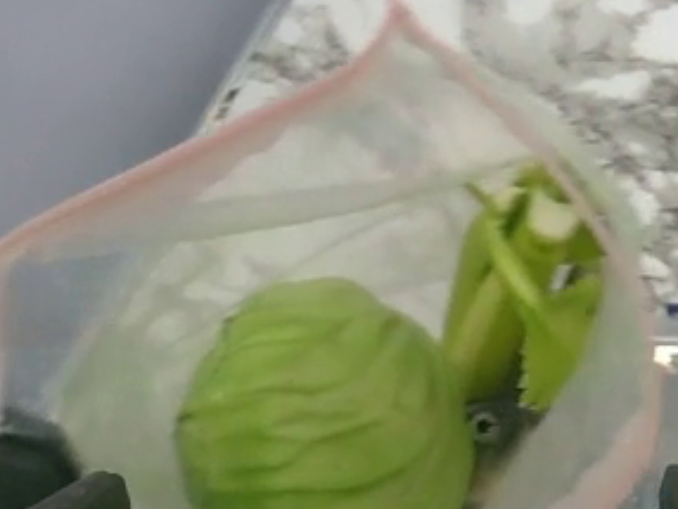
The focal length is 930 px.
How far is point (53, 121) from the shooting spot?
0.633 m

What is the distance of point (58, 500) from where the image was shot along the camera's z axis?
13.2 cm

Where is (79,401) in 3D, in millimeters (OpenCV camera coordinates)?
(-52, 30, 189)

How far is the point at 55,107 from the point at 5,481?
19.32 inches

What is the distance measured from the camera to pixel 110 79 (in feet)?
2.134

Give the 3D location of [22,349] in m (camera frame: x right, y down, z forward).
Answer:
(-0.060, 0.019, 0.184)

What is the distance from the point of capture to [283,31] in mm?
647

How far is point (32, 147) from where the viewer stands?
0.631 m

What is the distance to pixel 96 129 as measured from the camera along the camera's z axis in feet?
2.158

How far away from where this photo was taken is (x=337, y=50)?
61.6 cm

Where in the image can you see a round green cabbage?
(318, 436)

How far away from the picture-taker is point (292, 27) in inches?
25.35

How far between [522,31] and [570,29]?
0.094 ft
